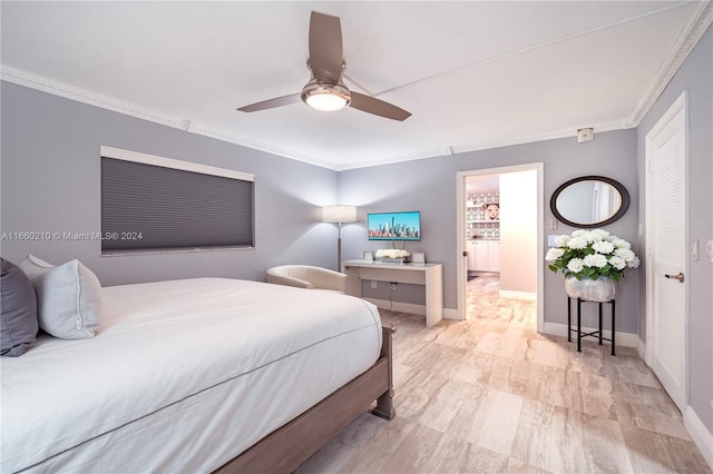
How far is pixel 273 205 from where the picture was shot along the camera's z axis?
413cm

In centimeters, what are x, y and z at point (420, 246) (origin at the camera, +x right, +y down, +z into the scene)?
(93, 14, 455)

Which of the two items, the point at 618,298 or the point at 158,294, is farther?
the point at 618,298

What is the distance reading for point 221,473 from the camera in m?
1.11

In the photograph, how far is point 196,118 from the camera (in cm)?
315

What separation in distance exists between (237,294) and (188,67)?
1.64m

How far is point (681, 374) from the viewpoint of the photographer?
6.71 feet

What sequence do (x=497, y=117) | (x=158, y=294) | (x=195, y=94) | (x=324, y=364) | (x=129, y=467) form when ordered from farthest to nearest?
(x=497, y=117) → (x=195, y=94) → (x=158, y=294) → (x=324, y=364) → (x=129, y=467)

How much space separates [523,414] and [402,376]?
90 centimetres

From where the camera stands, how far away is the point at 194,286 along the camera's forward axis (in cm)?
248

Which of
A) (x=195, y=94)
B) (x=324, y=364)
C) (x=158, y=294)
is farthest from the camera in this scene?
(x=195, y=94)

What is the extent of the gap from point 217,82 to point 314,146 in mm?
1743

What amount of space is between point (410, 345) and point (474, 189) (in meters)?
5.91

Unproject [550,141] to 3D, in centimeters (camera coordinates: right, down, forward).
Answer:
(225, -110, 362)

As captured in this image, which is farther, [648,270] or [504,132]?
[504,132]

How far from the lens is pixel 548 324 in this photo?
3.68 metres

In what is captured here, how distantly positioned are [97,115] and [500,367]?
4120 millimetres

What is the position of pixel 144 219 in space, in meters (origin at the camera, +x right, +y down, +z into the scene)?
(-2.01, -0.16, 2.96)

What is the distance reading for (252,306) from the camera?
68.5 inches

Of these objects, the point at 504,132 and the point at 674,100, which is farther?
the point at 504,132

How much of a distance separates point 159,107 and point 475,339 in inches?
155

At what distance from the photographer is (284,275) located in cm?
388

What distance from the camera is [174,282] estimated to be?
2.69m
